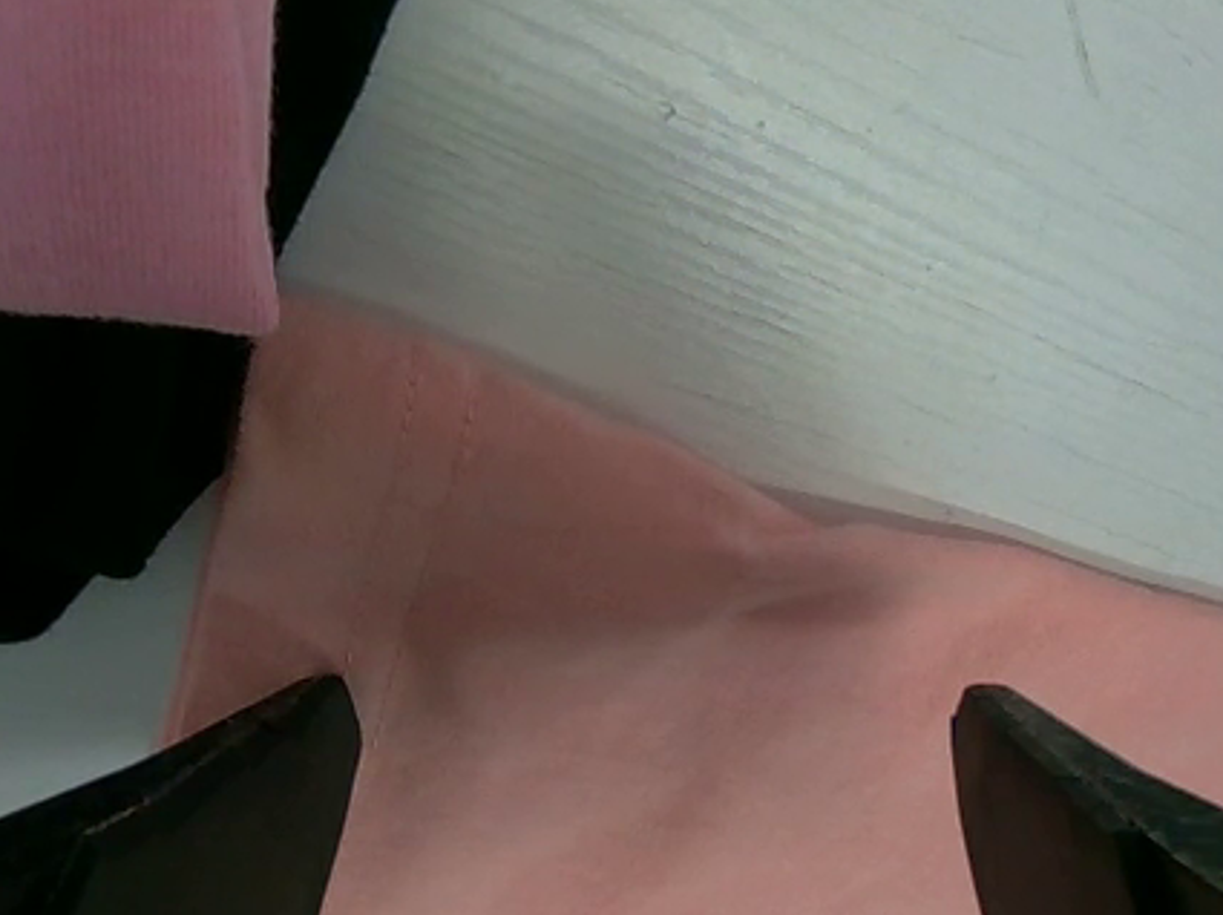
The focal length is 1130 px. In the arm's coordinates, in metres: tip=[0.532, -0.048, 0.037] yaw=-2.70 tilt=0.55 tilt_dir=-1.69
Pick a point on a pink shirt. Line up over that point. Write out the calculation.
Pink shirt: at (21, 82)
Where the gripper would land: (622, 659)
Gap right in the image ≈ -0.051 m
Gap up in the image ≈ 0.076 m
Image right, in the arm's axes = (cos(yaw), sin(yaw)) = (cos(-2.70), sin(-2.70)) = (-0.904, -0.427)
Image up, in the arm's axes = (-sin(yaw), cos(yaw)) = (0.427, -0.904)
Move = gap right × image right + gap up × image up = -0.051 × (-0.904, -0.427) + 0.076 × (0.427, -0.904) = (0.079, -0.047) m
Target = tip + move = (0.532, -0.048) + (0.079, -0.047) = (0.611, -0.095) m
Distance to move = √(0.079² + (-0.047)²) = 0.092 m
Lined up before moving (within 0.02 m)? 0.092 ≥ 0.02, so no
